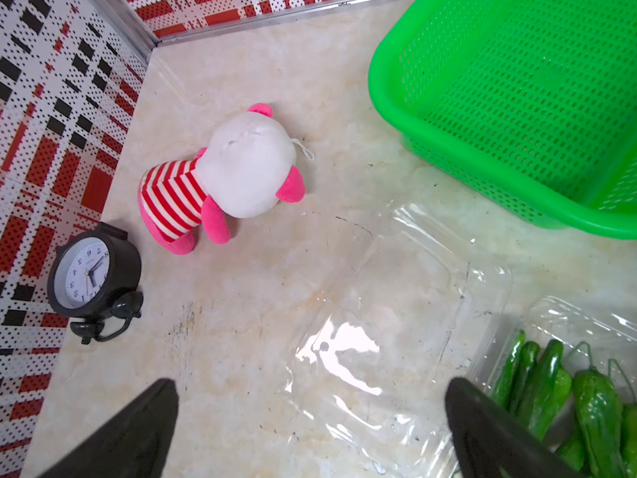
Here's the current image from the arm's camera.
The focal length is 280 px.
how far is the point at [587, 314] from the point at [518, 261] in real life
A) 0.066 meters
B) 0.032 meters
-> A
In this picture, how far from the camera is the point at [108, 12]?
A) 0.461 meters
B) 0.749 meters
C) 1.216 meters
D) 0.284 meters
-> A
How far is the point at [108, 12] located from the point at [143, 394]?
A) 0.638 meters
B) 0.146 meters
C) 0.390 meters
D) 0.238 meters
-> A
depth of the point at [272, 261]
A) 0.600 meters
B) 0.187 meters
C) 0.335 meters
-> C
